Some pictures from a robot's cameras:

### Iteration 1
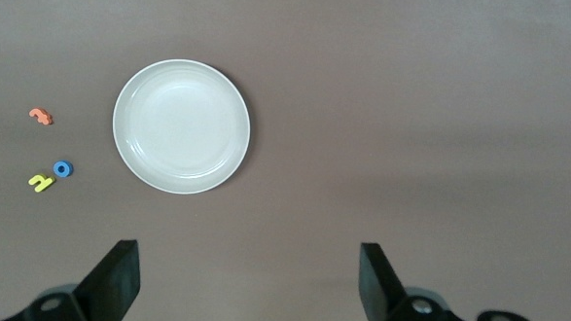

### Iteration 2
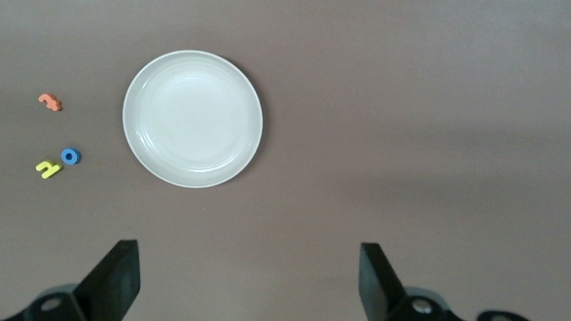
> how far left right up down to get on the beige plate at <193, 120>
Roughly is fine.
11cm left, 1cm up
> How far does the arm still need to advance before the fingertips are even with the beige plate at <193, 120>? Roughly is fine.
39cm
